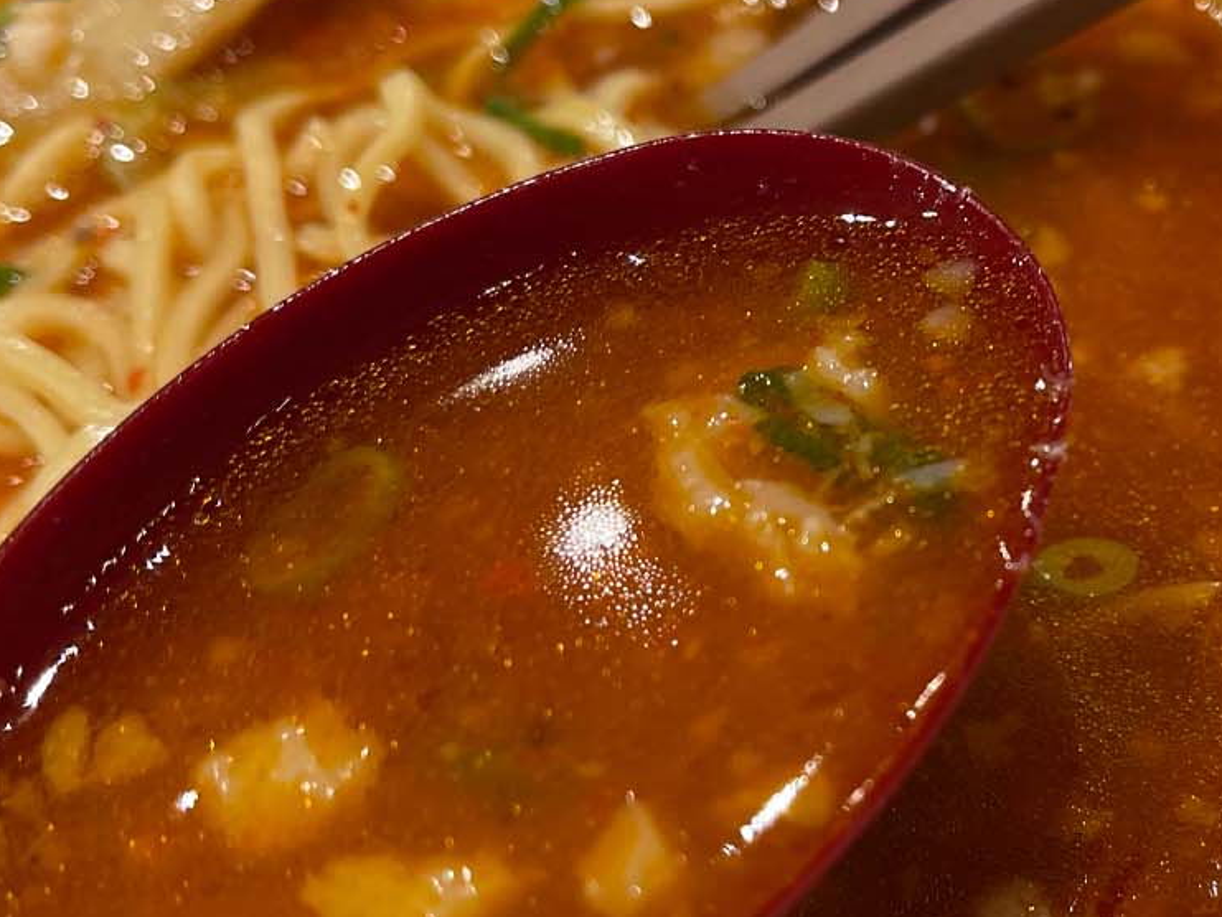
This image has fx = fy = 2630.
How far is the chopped green onion @ (845, 437) from me, looking through this camera? Reply in plain English.
=> The depth is 13.7 cm.
How long is the chopped green onion @ (845, 437) at its longest point? Reply in plain English.
=> I'd put the chopped green onion @ (845, 437) at 1.2 cm.
